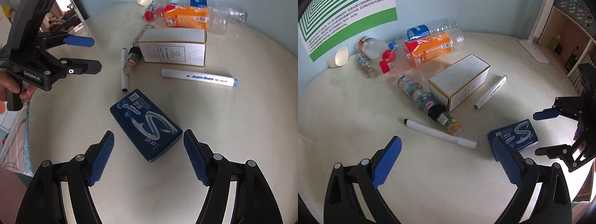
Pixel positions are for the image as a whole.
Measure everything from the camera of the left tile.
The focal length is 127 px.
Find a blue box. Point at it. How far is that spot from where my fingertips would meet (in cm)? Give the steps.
Where the fingertips would meet: pixel (150, 136), depth ≈ 12.9 cm
Blue box: pixel (146, 125), depth ≈ 14.3 cm
Ahead = object depth − fingertip depth = 14.3 − 12.9 = 1.4 cm
Right of the fingertips ≈ -0.4 cm
Down from the fingertips ≈ -1.0 cm
Distance = √(ahead² + right² + down²) = √(1.4² + (-0.4)² + (-1.0)²) = 1.8 cm
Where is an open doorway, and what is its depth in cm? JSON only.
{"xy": [64, 13], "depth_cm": 279.1}
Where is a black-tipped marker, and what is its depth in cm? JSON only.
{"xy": [125, 81], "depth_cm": 20.7}
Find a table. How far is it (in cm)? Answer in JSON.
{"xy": [250, 131], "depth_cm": 12.2}
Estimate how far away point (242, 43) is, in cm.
20.1
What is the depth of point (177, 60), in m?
0.20
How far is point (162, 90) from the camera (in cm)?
18.8
